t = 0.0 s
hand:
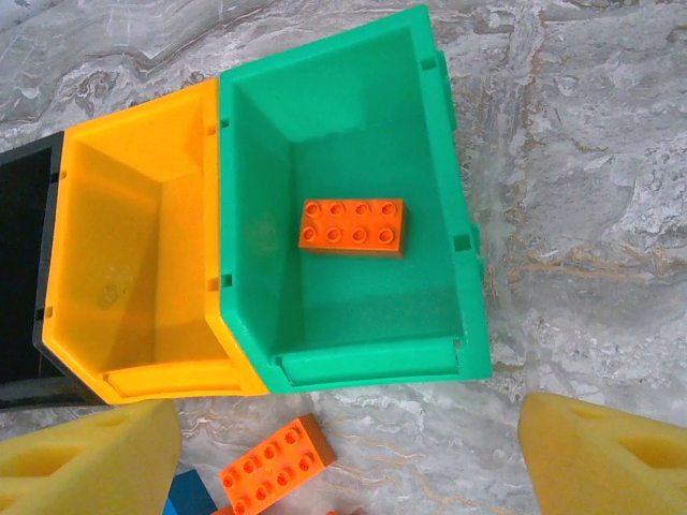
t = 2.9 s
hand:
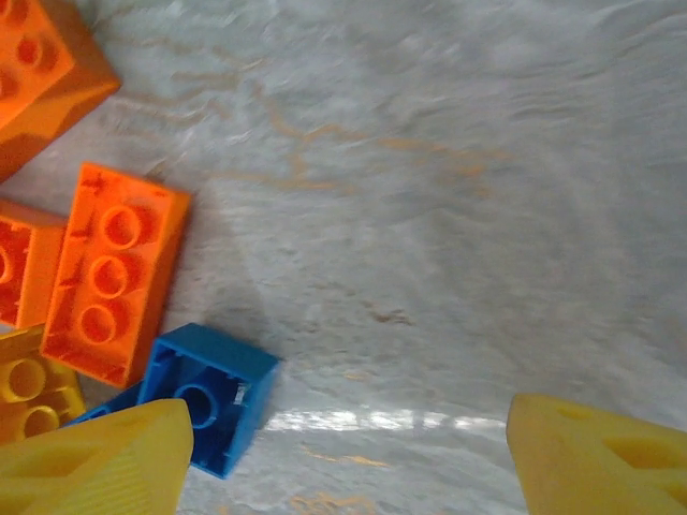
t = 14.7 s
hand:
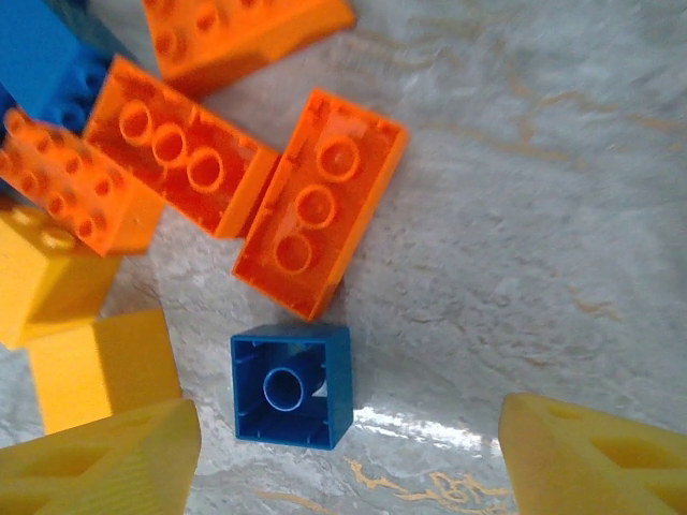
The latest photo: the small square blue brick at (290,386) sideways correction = left: 1.8 centimetres
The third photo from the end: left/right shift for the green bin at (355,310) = right: 0.6 centimetres
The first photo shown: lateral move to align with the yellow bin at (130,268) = left: 15.2 centimetres
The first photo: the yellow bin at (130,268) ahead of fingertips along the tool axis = 19.5 centimetres
